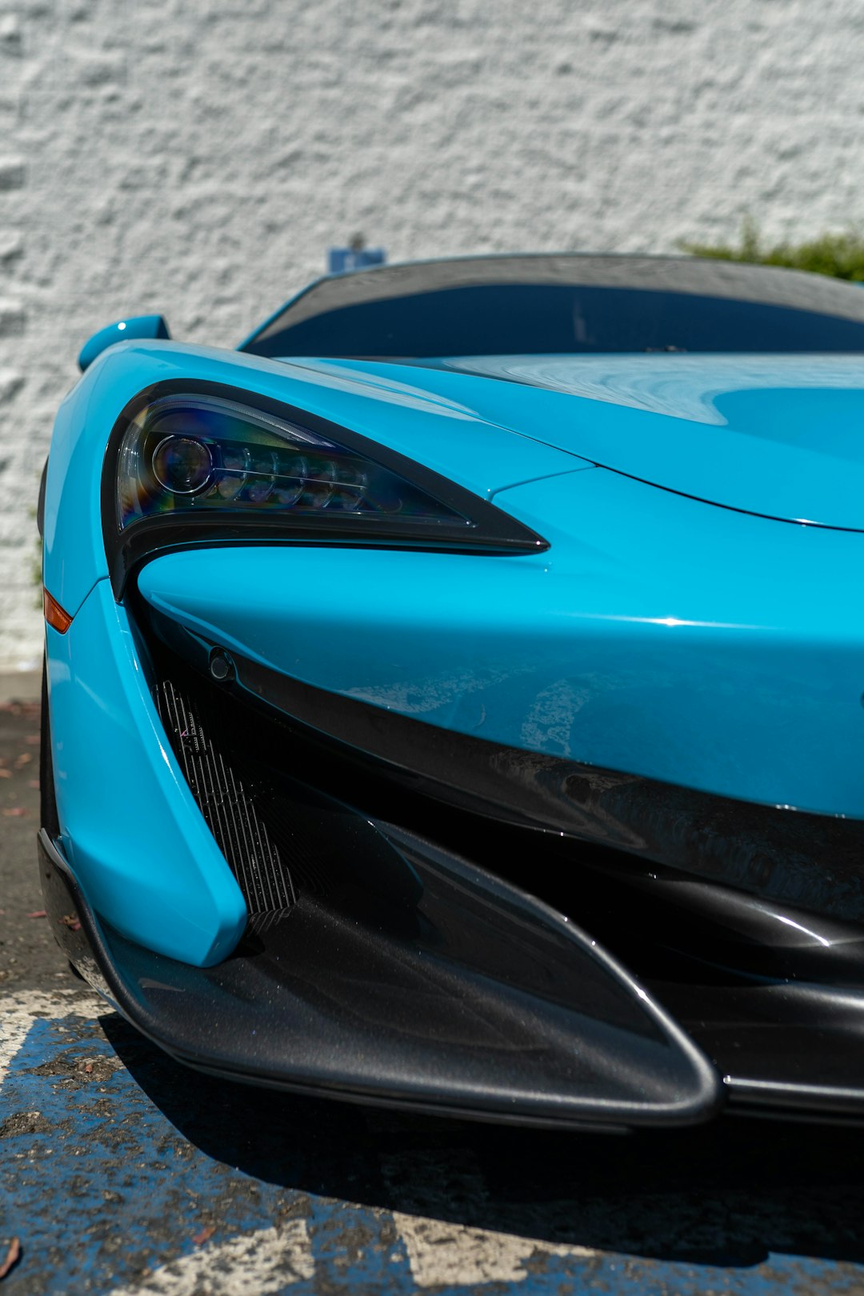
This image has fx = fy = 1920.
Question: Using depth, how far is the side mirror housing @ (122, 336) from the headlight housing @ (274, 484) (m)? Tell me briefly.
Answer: From the side mirror housing @ (122, 336) to the headlight housing @ (274, 484) it is 0.93 metres.

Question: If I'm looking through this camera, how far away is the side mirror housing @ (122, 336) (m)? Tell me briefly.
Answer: In this image, the depth of the side mirror housing @ (122, 336) is roughly 3.00 metres.

